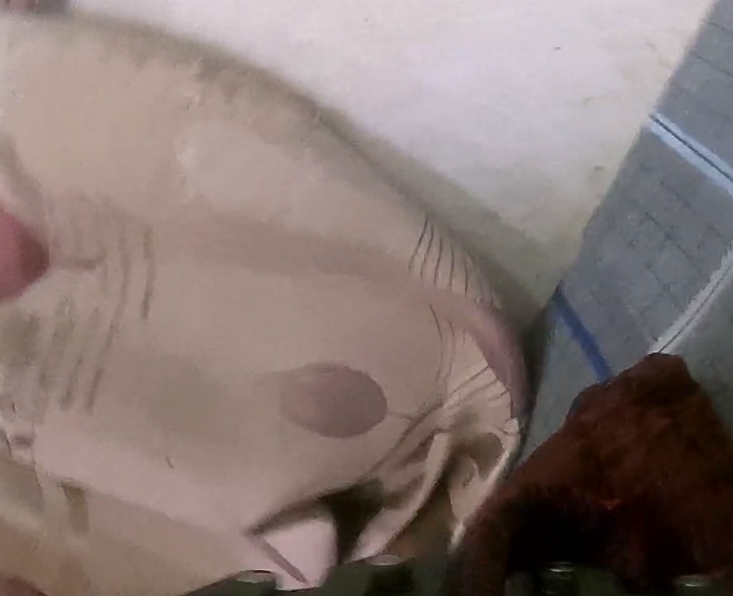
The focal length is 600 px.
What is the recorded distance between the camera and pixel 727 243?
0.180 meters

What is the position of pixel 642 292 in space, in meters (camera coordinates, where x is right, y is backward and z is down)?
(0.108, -0.223, -0.004)

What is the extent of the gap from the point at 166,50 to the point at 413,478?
12.01 inches

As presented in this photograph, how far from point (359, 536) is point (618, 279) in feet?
0.973

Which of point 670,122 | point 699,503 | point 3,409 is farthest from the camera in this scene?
point 3,409

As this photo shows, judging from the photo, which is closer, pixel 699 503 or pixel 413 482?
pixel 699 503

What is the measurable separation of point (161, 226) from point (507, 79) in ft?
0.618

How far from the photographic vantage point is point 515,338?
0.304 m

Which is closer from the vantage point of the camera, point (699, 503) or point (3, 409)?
point (699, 503)

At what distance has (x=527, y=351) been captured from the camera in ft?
1.029

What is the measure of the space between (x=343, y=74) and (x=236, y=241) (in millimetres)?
99

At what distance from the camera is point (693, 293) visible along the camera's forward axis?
0.192m

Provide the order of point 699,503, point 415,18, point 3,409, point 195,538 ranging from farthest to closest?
point 195,538 → point 3,409 → point 415,18 → point 699,503

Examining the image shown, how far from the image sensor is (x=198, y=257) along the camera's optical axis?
12.96 inches

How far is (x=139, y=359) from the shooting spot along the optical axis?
1.240ft

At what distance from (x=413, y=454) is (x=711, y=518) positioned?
0.961 ft

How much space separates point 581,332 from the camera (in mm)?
264

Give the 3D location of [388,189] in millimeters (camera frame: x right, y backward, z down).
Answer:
(10, -289, -52)

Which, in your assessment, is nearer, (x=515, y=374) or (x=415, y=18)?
(x=415, y=18)

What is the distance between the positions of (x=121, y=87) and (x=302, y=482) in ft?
0.868

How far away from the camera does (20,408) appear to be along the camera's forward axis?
13.74 inches

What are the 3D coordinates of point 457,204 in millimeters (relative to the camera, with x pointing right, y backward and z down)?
(45, -305, -48)

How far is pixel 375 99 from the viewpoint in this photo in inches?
11.00
